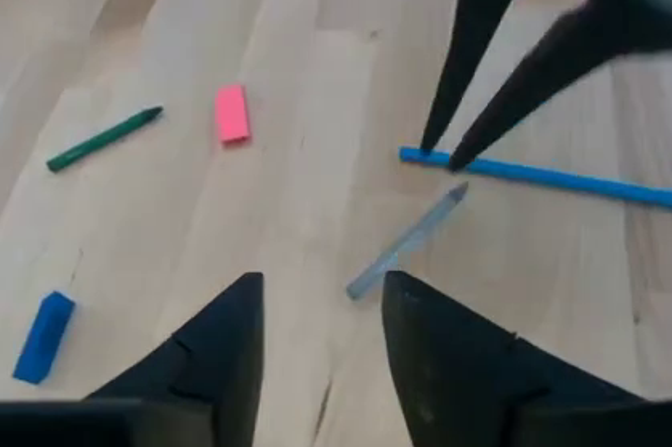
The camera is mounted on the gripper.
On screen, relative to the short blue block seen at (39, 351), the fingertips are higher.
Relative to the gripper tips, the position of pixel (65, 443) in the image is lower.
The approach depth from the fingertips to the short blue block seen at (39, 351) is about 5.6 in.
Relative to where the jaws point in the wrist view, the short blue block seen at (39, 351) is 4.4 in down.
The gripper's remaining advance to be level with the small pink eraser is 10.0 in.
